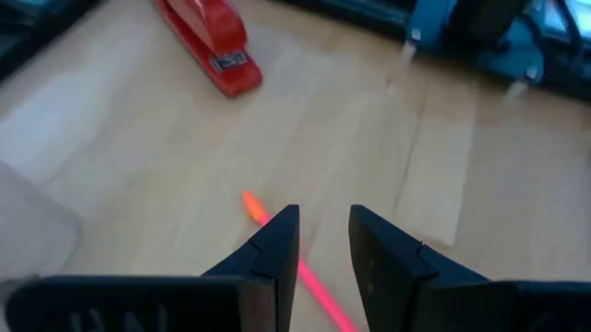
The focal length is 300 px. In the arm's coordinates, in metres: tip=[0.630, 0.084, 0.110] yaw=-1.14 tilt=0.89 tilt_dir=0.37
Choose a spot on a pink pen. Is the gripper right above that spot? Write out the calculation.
Pink pen: pixel (253, 206)
Spot straight below the gripper: (302, 275)
Error right in the picture ≈ -0.036 m
Error up in the picture ≈ 0.047 m
Picture right, in the arm's axes = (cos(yaw), sin(yaw)) = (cos(-1.14), sin(-1.14)) = (0.418, -0.909)
Picture up, in the arm's axes = (-sin(yaw), cos(yaw)) = (0.909, 0.418)
Move = error right * picture right + error up * picture up = -0.036 * (0.418, -0.909) + 0.047 * (0.909, 0.418) = (0.028, 0.052) m
Goal = tip + move = (0.630, 0.084) + (0.028, 0.052) = (0.658, 0.136) m
Distance to move = sqrt(0.028^2 + 0.052^2) = 0.059 m
Lined up (within 0.02 m)? 0.059 >= 0.02, so no
